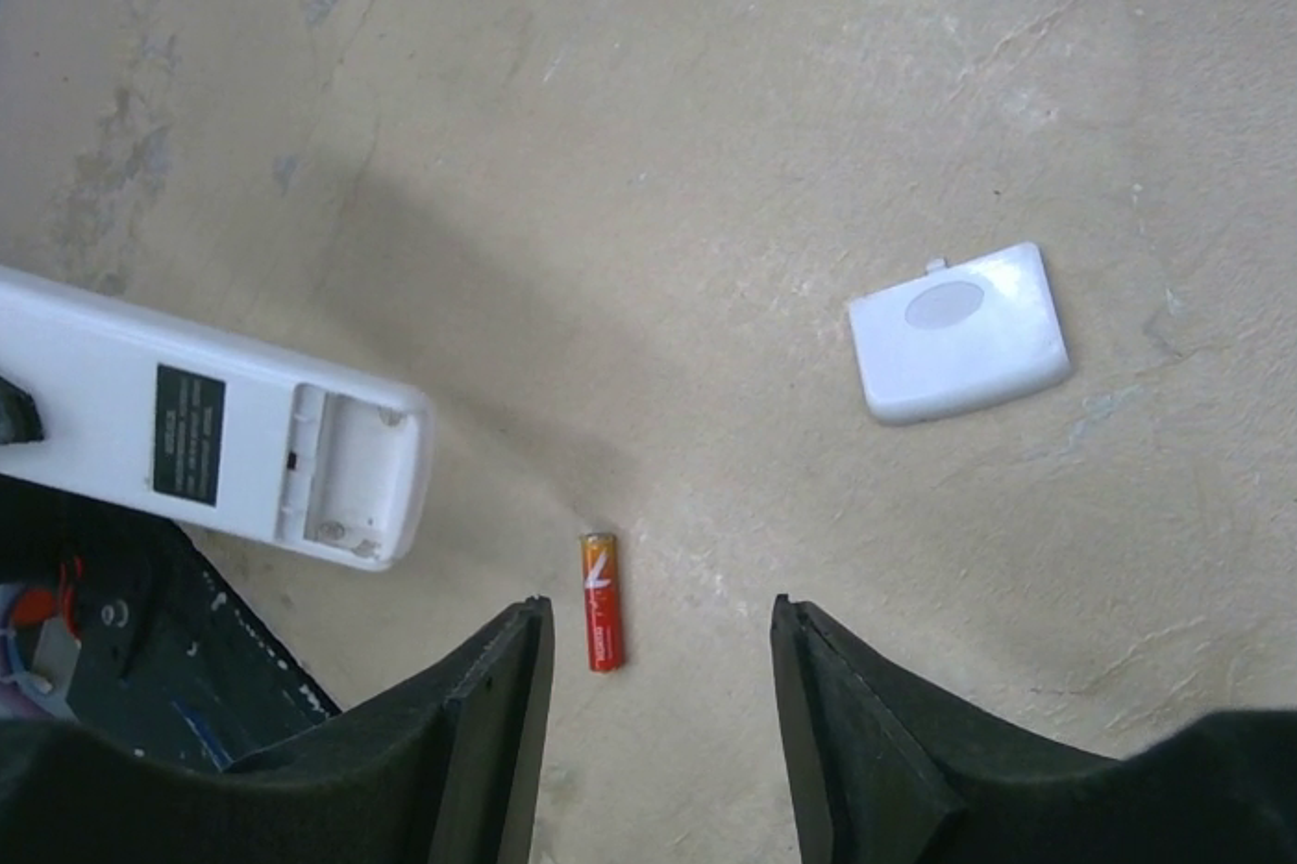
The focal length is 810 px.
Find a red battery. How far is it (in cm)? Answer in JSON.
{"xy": [602, 600], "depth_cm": 25.0}
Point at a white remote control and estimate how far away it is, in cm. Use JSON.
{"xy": [172, 417], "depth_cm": 20.3}
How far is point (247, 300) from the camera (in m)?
0.361
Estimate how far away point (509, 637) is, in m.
0.111
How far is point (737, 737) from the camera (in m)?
0.236
